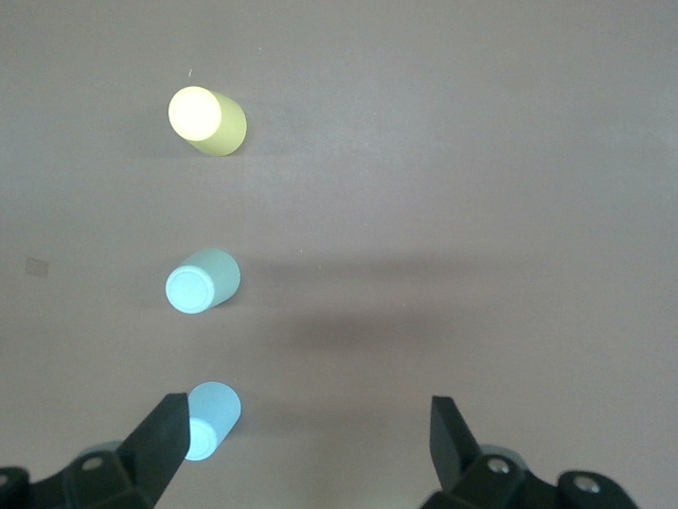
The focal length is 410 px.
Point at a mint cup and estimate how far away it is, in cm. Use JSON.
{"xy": [206, 280], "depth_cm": 46.1}
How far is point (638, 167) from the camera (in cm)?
52.7
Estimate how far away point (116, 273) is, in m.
0.545
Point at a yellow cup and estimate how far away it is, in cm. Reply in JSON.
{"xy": [208, 119], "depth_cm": 43.2}
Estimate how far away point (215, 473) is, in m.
0.591
